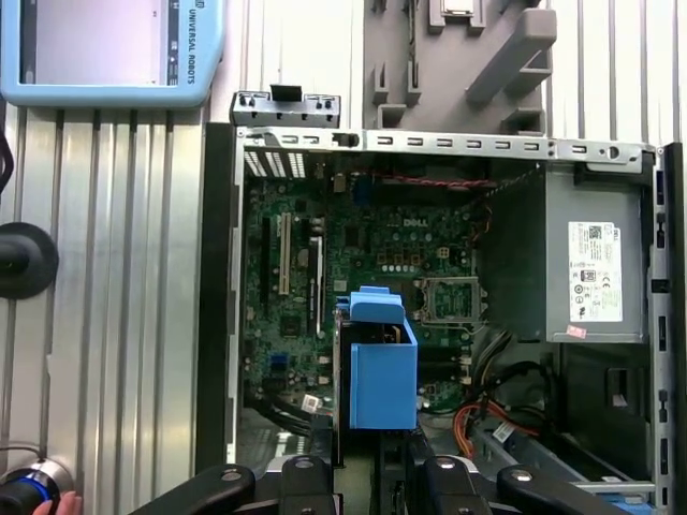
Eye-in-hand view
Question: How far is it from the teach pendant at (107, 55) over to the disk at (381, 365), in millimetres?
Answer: 485 mm

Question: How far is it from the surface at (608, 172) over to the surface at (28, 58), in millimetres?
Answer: 565 mm

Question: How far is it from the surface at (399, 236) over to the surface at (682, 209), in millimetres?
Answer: 243 mm

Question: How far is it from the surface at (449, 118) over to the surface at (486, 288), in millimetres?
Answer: 198 mm

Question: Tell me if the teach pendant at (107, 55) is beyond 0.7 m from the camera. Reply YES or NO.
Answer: NO

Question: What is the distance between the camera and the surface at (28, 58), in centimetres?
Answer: 44.1 cm

